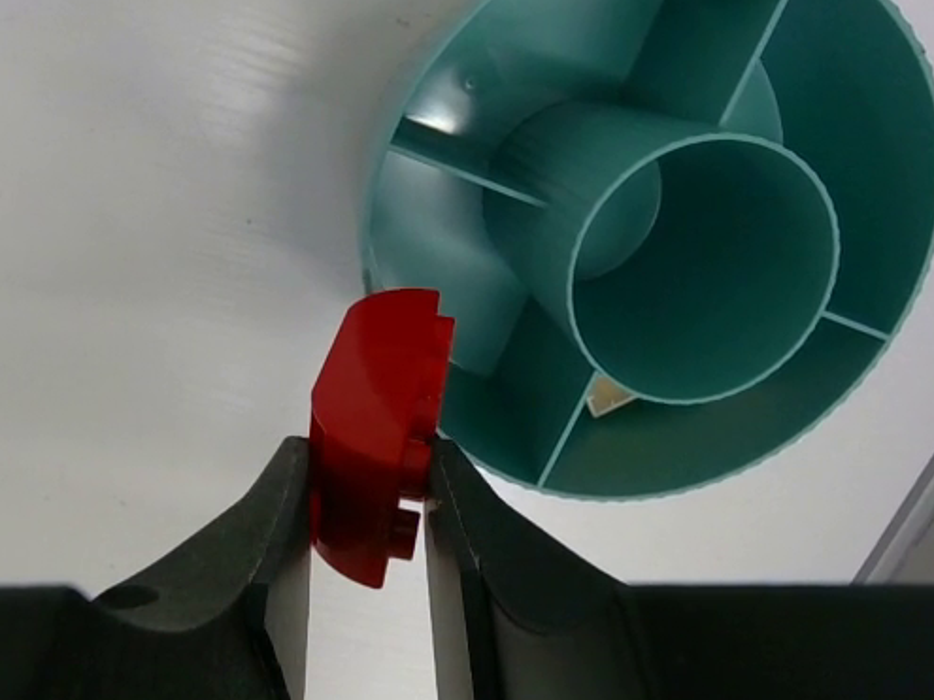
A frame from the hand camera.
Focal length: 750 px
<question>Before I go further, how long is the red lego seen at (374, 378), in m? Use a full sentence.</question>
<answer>The actual length of the red lego seen at (374, 378) is close to 0.05m.</answer>
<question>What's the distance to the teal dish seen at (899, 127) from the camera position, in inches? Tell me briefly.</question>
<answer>The teal dish seen at (899, 127) sits 7in from the camera.</answer>
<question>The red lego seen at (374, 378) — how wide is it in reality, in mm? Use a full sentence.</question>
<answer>From the image, the width of the red lego seen at (374, 378) is estimated at 22mm.</answer>
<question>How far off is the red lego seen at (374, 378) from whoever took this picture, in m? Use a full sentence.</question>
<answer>Along the camera's viewing axis, the red lego seen at (374, 378) is 0.13m out.</answer>
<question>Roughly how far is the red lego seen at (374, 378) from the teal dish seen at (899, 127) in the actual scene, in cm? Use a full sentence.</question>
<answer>The segment joining the red lego seen at (374, 378) and the teal dish seen at (899, 127) has a length of 16cm.</answer>
